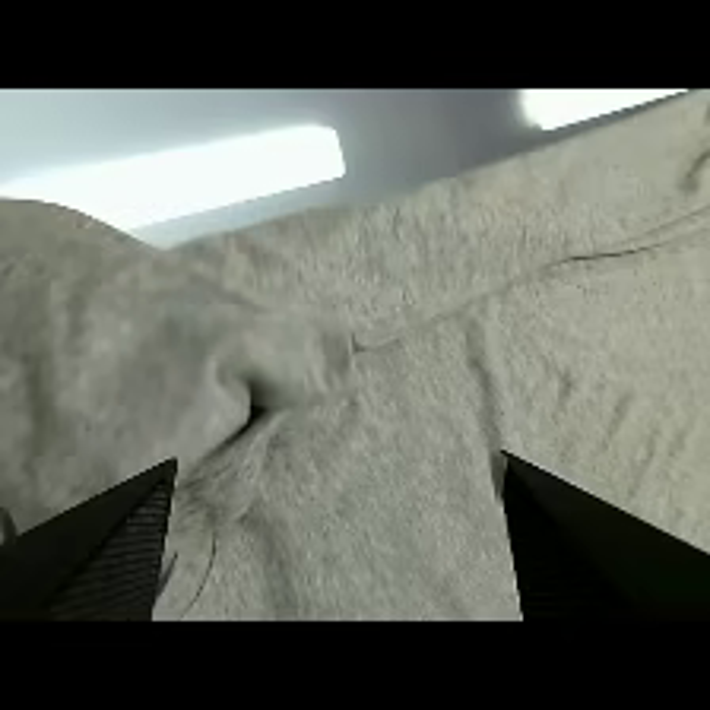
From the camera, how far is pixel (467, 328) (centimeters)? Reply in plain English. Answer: The range from the camera to pixel (467, 328) is 39.7 centimeters.
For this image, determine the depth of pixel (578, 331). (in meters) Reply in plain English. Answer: Pixel (578, 331) lies at roughly 0.437 meters from the camera.
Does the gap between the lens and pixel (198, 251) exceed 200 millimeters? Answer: yep
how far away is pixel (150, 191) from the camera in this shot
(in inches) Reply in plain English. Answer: The depth of pixel (150, 191) is 12.9 inches.
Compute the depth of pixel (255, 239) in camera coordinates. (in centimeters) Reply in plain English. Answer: The estimated depth of pixel (255, 239) from the camera is 34.3 centimeters.
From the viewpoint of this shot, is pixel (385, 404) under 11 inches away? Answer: nope
